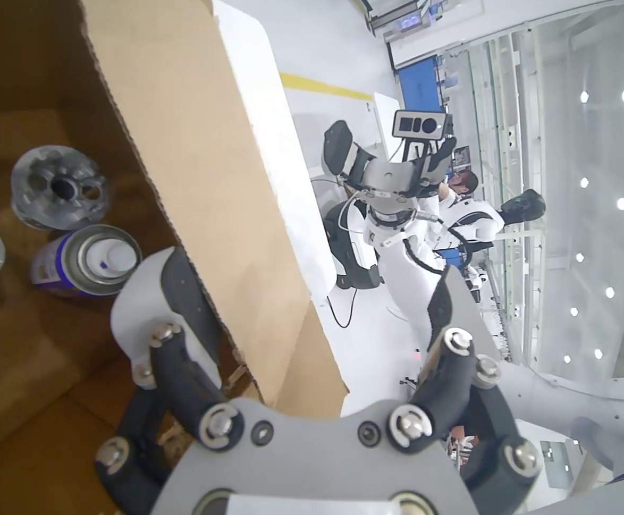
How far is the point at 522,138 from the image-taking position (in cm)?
625.8

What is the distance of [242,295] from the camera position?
5.46 inches

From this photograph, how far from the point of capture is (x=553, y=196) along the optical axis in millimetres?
6211

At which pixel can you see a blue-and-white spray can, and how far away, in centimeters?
(83, 260), 13.7 centimeters

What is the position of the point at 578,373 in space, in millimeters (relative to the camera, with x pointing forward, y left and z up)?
(5794, -6747, -2963)

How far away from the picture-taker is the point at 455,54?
580.7 centimetres

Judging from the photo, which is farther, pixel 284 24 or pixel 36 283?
pixel 284 24

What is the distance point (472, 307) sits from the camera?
0.096m

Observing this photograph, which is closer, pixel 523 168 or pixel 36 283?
pixel 36 283

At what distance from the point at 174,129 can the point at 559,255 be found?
912.6 cm

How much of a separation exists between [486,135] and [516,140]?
0.774 metres

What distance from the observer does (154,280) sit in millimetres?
83

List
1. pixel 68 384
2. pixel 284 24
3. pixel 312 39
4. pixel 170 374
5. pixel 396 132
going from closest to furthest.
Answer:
pixel 170 374 < pixel 68 384 < pixel 396 132 < pixel 284 24 < pixel 312 39

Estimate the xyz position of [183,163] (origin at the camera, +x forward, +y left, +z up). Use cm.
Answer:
(11.2, 5.7, 4.2)

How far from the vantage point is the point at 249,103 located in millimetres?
430

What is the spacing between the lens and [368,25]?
4446 mm

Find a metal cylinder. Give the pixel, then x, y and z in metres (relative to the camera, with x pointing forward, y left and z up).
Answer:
(57, 187), at (0.161, 0.170, 0.047)

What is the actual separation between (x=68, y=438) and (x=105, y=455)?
147mm

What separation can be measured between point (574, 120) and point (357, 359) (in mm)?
8012
